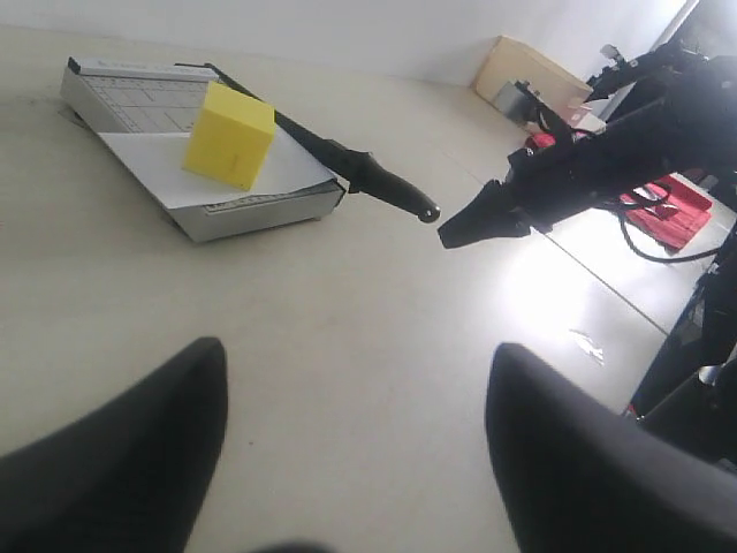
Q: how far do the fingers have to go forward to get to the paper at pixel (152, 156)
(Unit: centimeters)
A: 36.3 cm
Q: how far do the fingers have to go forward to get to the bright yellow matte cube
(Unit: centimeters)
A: 35.7 cm
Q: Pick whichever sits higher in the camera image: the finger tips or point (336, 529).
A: the finger tips
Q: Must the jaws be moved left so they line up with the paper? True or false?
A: true
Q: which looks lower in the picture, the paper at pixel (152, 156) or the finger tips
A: the finger tips
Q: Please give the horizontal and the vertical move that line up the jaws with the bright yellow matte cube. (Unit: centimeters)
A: left by 9.7 cm, up by 0.5 cm
